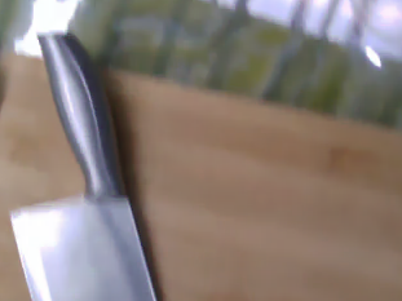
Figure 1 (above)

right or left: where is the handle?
Left.
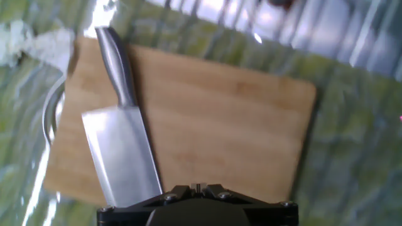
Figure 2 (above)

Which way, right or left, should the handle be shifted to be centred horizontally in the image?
Right.
